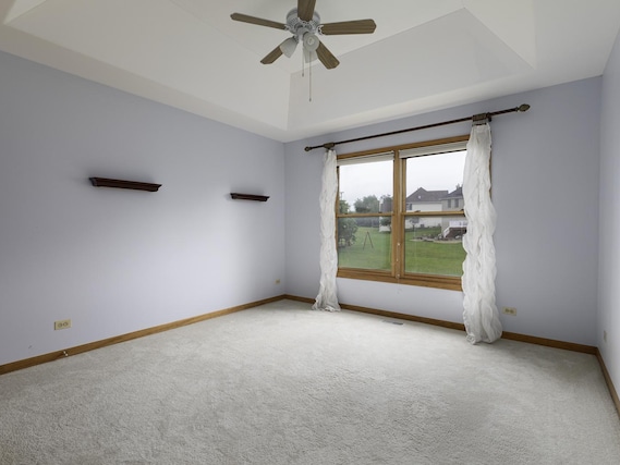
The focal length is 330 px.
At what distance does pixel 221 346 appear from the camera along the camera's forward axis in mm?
3562

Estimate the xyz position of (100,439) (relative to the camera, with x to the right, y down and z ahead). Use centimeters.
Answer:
(-129, 127, 201)

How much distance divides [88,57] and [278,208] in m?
3.36

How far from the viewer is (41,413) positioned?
2284mm

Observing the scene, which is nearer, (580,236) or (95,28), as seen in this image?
(95,28)

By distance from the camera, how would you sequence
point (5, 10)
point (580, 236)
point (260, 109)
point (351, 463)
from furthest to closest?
point (260, 109)
point (580, 236)
point (5, 10)
point (351, 463)

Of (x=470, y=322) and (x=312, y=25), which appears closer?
(x=312, y=25)

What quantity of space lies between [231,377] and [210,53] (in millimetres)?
3270

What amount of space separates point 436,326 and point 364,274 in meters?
1.22

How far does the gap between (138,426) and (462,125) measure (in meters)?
4.41

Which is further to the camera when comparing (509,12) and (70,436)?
(509,12)

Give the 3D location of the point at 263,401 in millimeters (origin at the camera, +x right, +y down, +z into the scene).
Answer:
(-353, 1268, 2464)

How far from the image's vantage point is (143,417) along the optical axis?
225cm

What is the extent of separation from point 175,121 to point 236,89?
907 mm

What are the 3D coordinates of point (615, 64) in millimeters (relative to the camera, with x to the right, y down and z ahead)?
(2426, -1335, 2637)

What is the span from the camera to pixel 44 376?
9.30 ft

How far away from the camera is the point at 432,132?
430 centimetres

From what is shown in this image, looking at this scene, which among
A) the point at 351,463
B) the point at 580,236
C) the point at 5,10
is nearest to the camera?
the point at 351,463

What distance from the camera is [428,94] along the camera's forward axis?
12.1 feet

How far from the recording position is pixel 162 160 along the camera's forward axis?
4.09 metres

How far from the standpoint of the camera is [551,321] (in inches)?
140

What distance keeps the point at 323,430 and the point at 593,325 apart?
3.05 m

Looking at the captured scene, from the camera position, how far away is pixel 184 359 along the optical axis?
3214mm
